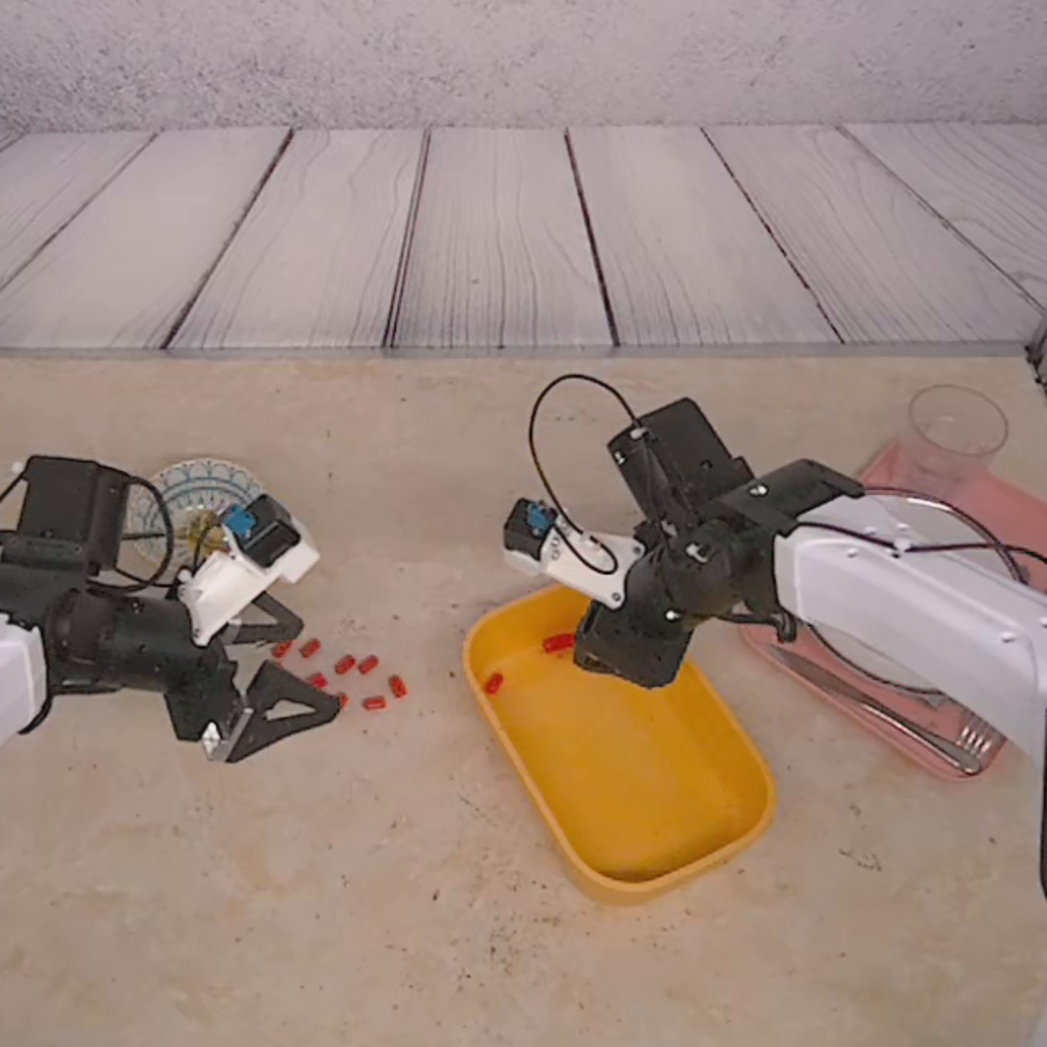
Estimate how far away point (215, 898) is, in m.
0.889
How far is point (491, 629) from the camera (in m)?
0.964
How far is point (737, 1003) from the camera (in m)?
0.836
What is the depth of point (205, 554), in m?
0.733
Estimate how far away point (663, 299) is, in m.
1.233
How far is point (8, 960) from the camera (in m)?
0.859
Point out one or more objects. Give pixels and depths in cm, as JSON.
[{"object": "clear plastic cup", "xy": [958, 434], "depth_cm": 110.3}]
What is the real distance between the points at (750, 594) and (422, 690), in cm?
38.2
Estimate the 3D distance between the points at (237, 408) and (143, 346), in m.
0.145
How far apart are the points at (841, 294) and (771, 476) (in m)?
0.600
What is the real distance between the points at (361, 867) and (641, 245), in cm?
63.2
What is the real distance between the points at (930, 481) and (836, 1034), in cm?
48.4
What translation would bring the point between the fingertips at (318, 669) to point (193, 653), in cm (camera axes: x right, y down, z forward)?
-7.0, -2.4, -7.6
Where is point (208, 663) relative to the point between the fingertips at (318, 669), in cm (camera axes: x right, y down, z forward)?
-6.0, -2.0, -8.7
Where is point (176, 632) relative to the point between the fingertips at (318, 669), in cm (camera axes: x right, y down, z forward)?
-8.1, -3.7, -7.8
